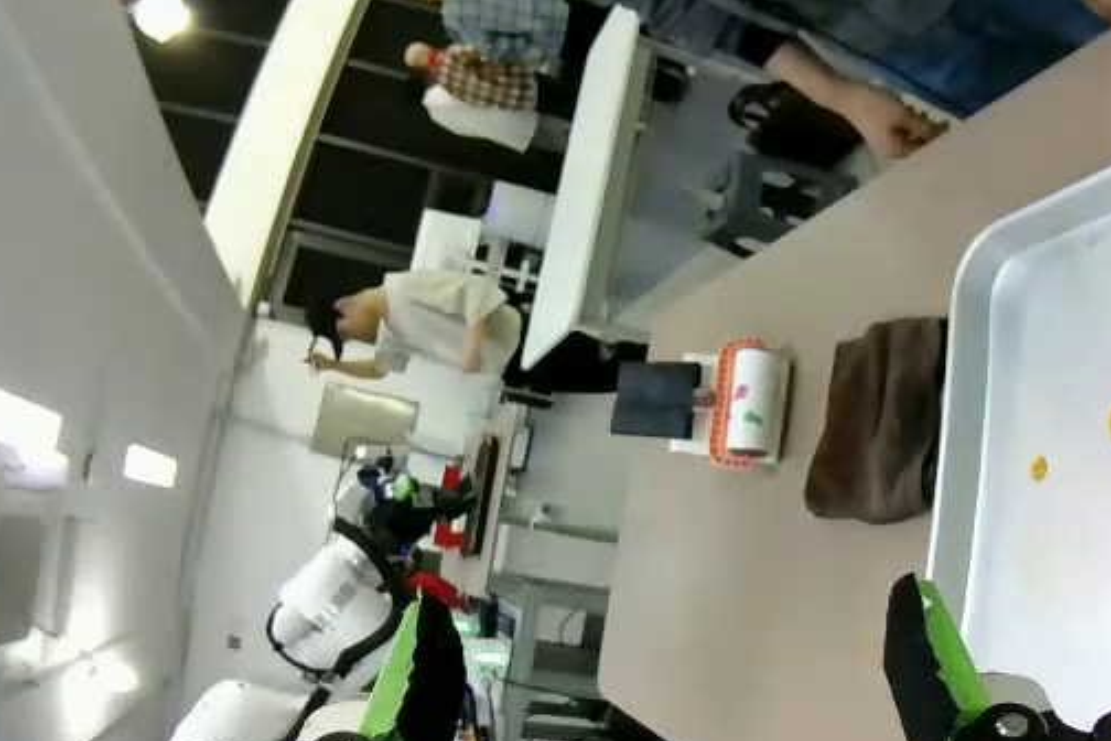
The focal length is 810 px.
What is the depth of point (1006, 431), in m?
0.503
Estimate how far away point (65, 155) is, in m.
2.185
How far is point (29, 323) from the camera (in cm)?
220.5
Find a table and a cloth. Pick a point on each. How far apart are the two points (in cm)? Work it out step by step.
Table: pixel (772, 572), depth ≈ 75.9 cm
Cloth: pixel (880, 417), depth ≈ 62.2 cm
Gap in the image plane ≈ 17.2 cm
Depth gap = 75.9 − 62.2 = 13.7 cm
Distance = √(gap in the image plane² + depth gap²) = √(17.2² + 13.7²) = 22.0 cm
